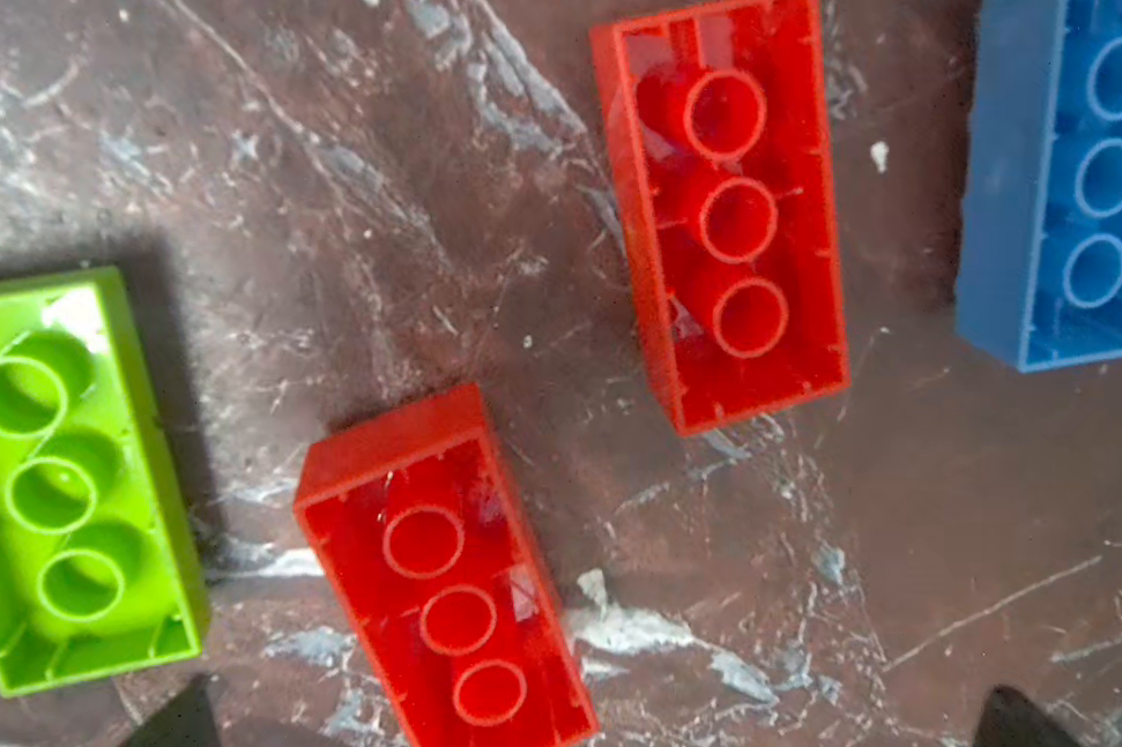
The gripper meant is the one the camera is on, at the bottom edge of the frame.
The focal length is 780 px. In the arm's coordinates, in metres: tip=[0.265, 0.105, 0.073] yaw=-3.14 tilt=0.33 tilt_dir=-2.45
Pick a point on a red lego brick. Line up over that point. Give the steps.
Red lego brick: pixel (407, 505)
Going straight down, the gripper lands at: (529, 511)
Error right in the image ≈ -0.021 m
Error up in the image ≈ 0.007 m
Image right, in the arm's axes = (cos(yaw), sin(yaw)) = (cos(-3.14), sin(-3.14)) = (-1.000, -0.002)
Image up, in the arm's axes = (-sin(yaw), cos(yaw)) = (0.002, -1.000)
Move = error right · image right + error up · image up = -0.021 · (-1.000, -0.002) + 0.007 · (0.002, -1.000) = (0.021, -0.007) m
Target = tip + move = (0.265, 0.105) + (0.021, -0.007) = (0.286, 0.098) m
Distance to move = √(0.021² + (-0.007)²) = 0.022 m
Already lined up (within 0.02 m)? 0.022 ≥ 0.02, so no
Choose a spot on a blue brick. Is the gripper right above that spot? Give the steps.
Blue brick: pixel (1092, 52)
Going straight down, the gripper lands at: (529, 511)
Error right in the image ≈ 0.096 m
Error up in the image ≈ 0.076 m
Image right, in the arm's axes = (cos(yaw), sin(yaw)) = (cos(-3.14), sin(-3.14)) = (-1.000, -0.002)
Image up, in the arm's axes = (-sin(yaw), cos(yaw)) = (0.002, -1.000)
Move = error right · image right + error up · image up = 0.096 · (-1.000, -0.002) + 0.076 · (0.002, -1.000) = (-0.096, -0.076) m
Target = tip + move = (0.265, 0.105) + (-0.096, -0.076) = (0.169, 0.029) m
Distance to move = √((-0.096)² + (-0.076)²) = 0.122 m
Lined up (within 0.02 m)? 0.122 ≥ 0.02, so no
